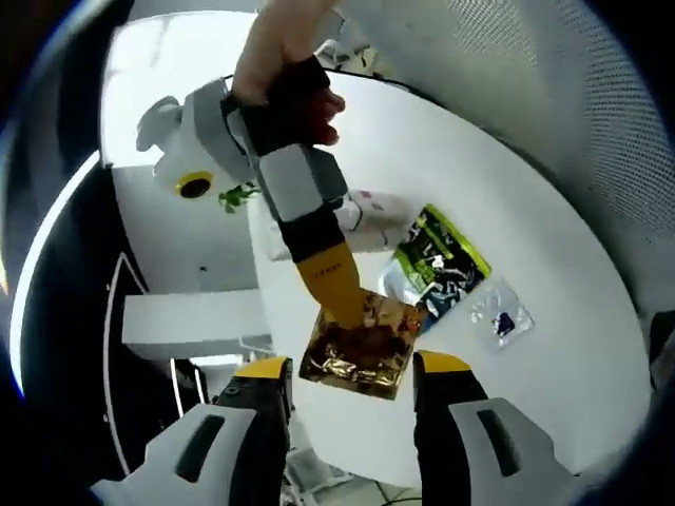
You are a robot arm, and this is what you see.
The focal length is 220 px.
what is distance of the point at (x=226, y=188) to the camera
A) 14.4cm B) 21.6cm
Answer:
A) 14.4cm
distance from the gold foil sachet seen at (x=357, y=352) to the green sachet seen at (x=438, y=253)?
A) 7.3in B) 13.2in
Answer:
A) 7.3in
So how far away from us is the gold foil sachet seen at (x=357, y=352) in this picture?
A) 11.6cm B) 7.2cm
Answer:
A) 11.6cm
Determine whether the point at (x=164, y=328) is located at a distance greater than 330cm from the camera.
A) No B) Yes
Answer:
A) No
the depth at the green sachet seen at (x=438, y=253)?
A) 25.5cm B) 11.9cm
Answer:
A) 25.5cm
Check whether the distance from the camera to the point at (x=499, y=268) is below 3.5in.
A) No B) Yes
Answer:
A) No
